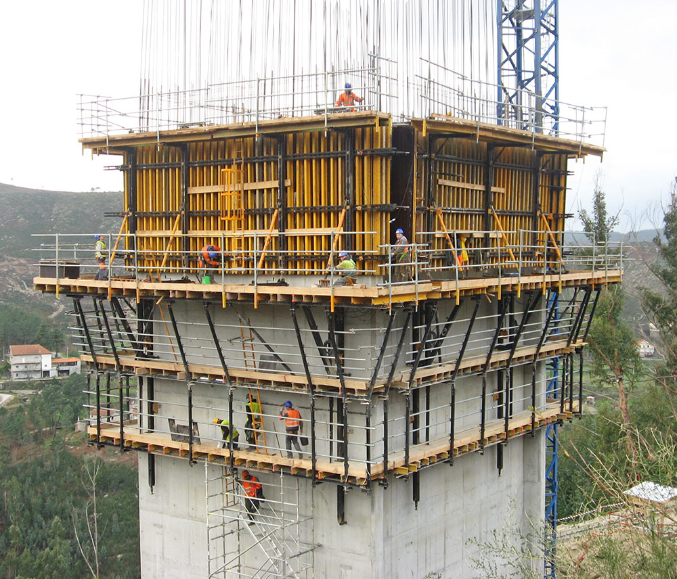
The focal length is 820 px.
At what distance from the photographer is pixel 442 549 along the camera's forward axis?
79.8ft

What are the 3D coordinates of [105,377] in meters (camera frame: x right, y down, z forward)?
(-7.63, 2.88, 26.92)

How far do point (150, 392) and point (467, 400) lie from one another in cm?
973

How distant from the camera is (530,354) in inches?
1046

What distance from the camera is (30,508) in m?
69.0

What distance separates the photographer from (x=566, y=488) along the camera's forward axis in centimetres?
5128

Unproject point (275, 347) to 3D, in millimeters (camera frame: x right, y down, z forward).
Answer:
(-1759, 1609, 22812)

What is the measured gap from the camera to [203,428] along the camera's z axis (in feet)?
80.2

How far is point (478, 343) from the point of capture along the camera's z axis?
83.4ft

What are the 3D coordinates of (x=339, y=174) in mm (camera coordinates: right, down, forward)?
(27, -3050, 21688)

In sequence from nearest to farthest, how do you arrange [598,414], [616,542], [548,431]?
1. [616,542]
2. [548,431]
3. [598,414]

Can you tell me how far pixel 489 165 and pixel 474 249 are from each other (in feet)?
13.1

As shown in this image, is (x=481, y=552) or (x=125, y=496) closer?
(x=481, y=552)

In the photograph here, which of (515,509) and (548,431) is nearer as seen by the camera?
(515,509)

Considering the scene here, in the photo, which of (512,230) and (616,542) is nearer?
(616,542)

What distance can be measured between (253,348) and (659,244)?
38198 millimetres

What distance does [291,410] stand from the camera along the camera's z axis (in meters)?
21.7

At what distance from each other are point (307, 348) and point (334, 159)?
510 cm

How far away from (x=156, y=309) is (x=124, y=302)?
3.27ft

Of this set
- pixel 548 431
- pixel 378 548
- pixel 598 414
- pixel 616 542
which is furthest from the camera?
pixel 598 414

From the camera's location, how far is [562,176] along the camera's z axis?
28.9m

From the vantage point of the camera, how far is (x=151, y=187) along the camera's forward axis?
25.0 meters

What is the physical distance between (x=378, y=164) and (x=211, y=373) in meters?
7.34
